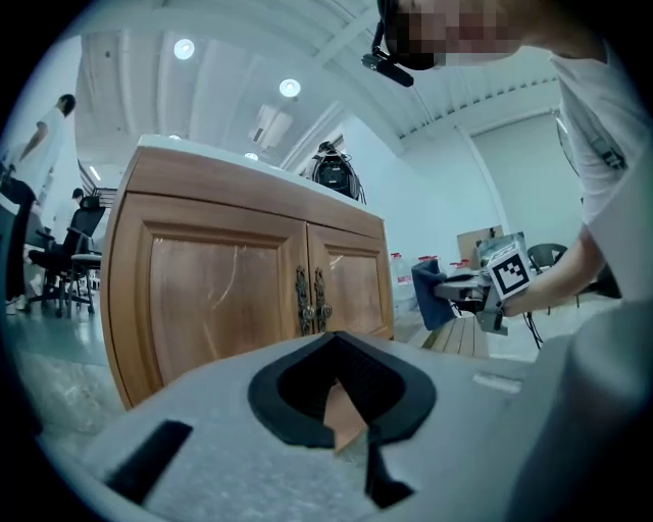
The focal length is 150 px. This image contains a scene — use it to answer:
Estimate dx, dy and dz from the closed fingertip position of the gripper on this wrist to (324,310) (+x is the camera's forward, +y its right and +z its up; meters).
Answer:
(0.150, -0.018, -0.037)

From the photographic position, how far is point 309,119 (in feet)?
12.462

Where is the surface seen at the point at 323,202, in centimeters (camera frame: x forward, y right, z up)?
(30.4, -1.4, 11.6)

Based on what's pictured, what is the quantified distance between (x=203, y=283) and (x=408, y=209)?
2735mm

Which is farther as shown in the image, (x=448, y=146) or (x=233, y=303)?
(x=448, y=146)

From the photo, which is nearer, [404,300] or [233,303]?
[233,303]

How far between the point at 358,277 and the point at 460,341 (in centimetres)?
101.0

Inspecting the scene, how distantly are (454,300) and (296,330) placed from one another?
328 mm

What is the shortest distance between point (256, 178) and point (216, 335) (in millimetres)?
232

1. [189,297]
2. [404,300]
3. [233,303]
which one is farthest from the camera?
[404,300]

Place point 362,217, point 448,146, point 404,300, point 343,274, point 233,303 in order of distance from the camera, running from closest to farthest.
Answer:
point 233,303 < point 343,274 < point 362,217 < point 404,300 < point 448,146

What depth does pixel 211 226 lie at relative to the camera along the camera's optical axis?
6.52 inches

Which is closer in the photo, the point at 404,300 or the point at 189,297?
the point at 189,297

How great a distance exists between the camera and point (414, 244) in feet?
7.404

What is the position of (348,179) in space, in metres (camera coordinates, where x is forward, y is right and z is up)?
(1.042, 0.129, 0.573)

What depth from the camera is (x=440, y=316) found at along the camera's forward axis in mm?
294

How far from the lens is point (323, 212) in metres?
0.300

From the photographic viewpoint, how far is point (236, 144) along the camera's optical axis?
14.790 feet

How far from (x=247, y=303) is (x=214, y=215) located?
4.91 inches

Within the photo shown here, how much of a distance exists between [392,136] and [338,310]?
287.3cm

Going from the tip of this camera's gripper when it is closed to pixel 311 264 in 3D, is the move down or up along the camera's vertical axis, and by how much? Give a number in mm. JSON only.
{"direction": "up", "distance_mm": 43}

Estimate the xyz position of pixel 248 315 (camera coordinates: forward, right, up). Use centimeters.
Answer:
(18.9, -11.2, -7.8)

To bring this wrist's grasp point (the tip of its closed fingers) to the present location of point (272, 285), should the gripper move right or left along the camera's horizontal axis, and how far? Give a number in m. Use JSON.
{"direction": "left", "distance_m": 0.094}

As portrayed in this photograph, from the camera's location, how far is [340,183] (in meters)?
1.060

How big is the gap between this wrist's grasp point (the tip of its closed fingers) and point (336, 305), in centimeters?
18.6

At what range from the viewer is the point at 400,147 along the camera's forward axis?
2185 millimetres

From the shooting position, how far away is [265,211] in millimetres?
219
